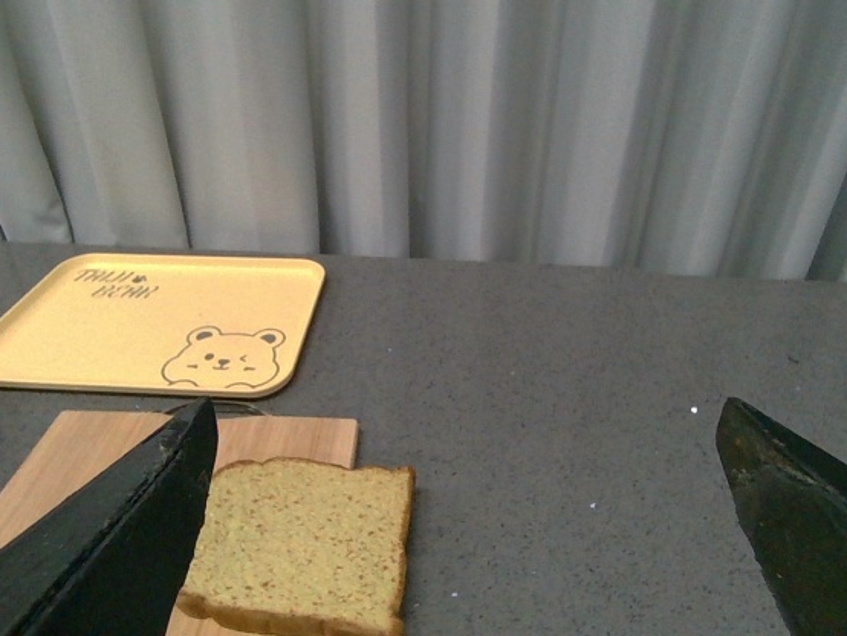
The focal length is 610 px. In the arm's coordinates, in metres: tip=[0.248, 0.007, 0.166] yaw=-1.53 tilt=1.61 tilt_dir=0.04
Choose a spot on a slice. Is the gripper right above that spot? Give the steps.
Slice: at (303, 537)
Spot straight below the gripper: below the image
Error right in the image ≈ -0.076 m
Error up in the image ≈ 0.172 m
Image right, in the arm's axes = (cos(yaw), sin(yaw)) = (cos(-1.53), sin(-1.53)) = (0.041, -0.999)
Image up, in the arm's axes = (-sin(yaw), cos(yaw)) = (0.999, 0.041)
Move = error right × image right + error up × image up = -0.076 × (0.041, -0.999) + 0.172 × (0.999, 0.041) = (0.169, 0.083) m
New position = tip + move = (0.248, 0.007) + (0.169, 0.083) = (0.417, 0.090) m
Length of the move = √(0.169² + 0.083²) = 0.188 m
Lined up (within 0.02 m)? 0.188 ≥ 0.02, so no
